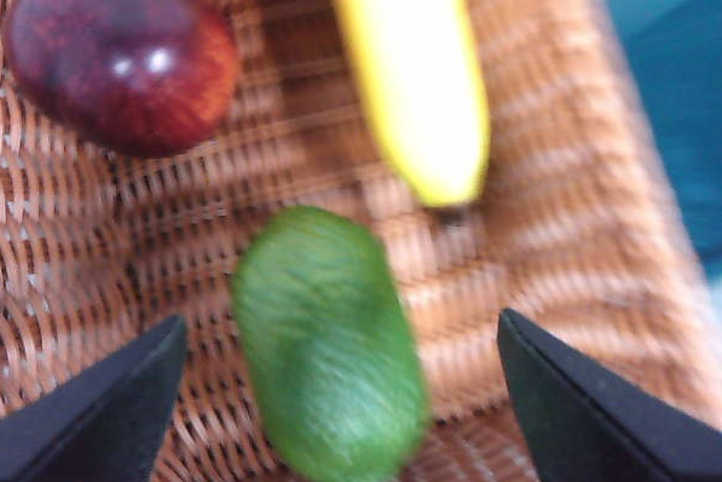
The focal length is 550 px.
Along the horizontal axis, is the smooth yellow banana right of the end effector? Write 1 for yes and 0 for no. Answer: 1
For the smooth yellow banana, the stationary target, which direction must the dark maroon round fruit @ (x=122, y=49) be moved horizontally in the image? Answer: right
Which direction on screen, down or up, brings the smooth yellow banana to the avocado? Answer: down
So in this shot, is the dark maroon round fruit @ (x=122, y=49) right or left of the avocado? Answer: left
